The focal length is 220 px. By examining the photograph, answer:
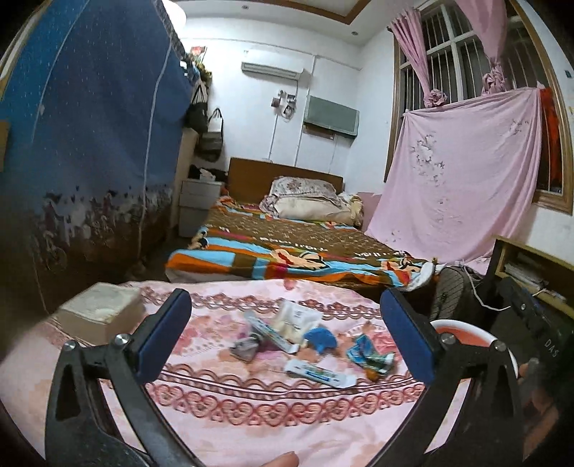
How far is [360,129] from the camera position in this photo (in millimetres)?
2465

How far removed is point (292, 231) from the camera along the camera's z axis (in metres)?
1.545

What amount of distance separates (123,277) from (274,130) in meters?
2.269

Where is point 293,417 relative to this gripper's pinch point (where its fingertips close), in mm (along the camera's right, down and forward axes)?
(9, 131, 11)

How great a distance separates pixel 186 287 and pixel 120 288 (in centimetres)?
12.2

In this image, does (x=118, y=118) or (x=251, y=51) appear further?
(x=251, y=51)

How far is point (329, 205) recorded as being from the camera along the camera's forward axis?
7.134 feet

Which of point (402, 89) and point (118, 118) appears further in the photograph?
point (402, 89)

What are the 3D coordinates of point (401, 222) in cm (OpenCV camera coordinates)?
(93.8, -5.5, 157.3)

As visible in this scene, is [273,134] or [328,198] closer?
[328,198]

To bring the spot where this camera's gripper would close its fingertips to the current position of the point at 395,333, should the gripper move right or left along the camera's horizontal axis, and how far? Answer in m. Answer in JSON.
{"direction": "right", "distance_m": 0.052}

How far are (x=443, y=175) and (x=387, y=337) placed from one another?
144.7 centimetres

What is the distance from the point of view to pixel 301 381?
18.7 centimetres

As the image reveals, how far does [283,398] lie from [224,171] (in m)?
2.535

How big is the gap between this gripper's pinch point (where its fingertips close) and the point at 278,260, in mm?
709

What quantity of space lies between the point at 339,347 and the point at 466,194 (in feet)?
4.433

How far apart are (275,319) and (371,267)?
830 millimetres

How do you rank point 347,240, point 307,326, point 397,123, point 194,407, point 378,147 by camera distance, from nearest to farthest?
point 194,407
point 307,326
point 347,240
point 397,123
point 378,147

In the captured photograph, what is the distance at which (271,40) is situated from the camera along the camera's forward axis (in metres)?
2.172

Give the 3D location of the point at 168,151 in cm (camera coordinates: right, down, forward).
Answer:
(-81.3, -55.2, 134.5)

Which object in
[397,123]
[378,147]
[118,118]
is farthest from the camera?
[378,147]

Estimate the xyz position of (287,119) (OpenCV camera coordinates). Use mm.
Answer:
(58, -1347, 2494)

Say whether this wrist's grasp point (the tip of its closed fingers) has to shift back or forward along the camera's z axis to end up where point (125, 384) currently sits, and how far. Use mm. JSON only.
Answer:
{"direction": "back", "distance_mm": 92}

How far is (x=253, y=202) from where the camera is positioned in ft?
8.189

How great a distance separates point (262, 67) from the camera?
217.4 cm

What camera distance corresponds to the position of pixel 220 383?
0.545 ft

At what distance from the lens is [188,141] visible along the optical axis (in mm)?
1974
